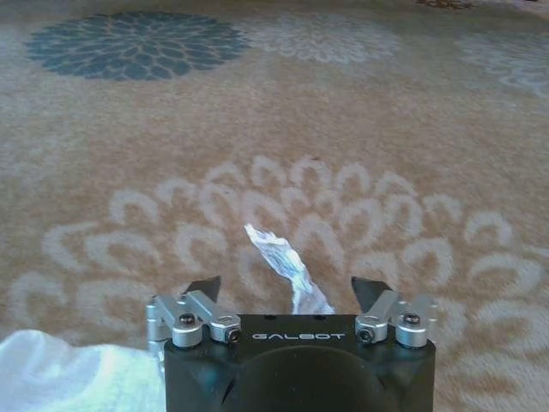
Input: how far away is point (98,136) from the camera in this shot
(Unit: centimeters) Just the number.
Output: 36.9
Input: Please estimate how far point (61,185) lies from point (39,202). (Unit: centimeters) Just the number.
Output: 2.5
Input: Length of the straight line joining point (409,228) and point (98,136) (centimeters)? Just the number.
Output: 33.5
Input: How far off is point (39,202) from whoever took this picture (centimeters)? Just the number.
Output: 28.8
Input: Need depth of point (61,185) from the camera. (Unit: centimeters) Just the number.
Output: 30.6
